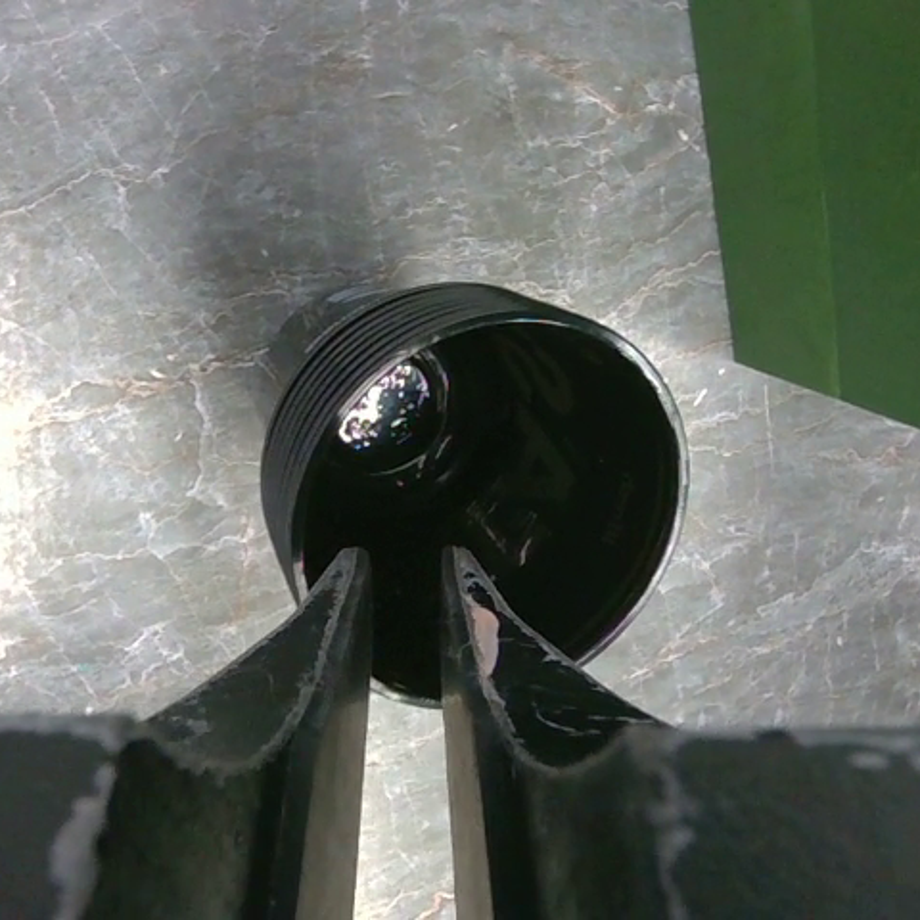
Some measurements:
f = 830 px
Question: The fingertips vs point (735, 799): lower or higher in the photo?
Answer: higher

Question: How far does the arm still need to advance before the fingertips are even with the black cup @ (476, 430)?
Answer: 3.3 in

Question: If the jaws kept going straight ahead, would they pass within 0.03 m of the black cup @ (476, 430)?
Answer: no

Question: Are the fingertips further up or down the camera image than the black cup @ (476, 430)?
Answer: down

